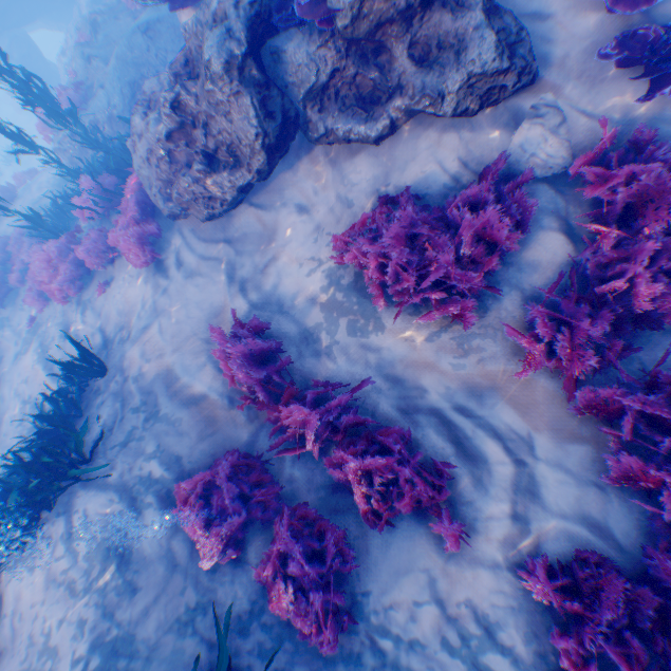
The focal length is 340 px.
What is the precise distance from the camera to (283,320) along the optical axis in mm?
5450

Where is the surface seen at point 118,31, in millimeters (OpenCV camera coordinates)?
(-7624, -10706, 11877)

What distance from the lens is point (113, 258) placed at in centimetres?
844

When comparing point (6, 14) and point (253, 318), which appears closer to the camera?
point (253, 318)

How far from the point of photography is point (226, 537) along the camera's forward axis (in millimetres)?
4147

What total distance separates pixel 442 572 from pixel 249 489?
262cm

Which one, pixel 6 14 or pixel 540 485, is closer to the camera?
pixel 540 485

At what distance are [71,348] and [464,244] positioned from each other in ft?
30.6

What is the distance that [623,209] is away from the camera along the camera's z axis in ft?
13.0

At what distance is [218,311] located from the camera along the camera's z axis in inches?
241

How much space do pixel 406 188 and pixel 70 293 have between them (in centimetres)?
879

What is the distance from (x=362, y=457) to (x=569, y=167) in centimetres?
447

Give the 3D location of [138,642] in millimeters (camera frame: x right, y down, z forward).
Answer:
(-2327, 3636, 4009)

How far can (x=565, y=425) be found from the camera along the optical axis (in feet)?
12.4

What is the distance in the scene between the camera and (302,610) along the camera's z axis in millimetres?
3567

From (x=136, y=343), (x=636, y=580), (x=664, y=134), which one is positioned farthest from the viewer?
(x=136, y=343)

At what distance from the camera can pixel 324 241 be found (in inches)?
220

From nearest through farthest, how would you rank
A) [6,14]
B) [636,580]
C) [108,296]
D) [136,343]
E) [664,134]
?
[636,580], [664,134], [136,343], [108,296], [6,14]

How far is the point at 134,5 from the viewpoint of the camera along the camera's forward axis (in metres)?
12.3

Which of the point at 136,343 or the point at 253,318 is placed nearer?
the point at 253,318

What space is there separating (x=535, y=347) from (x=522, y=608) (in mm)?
2622

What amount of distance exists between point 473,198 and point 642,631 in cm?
467

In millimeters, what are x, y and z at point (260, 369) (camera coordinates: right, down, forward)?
(-1123, 503, 5049)
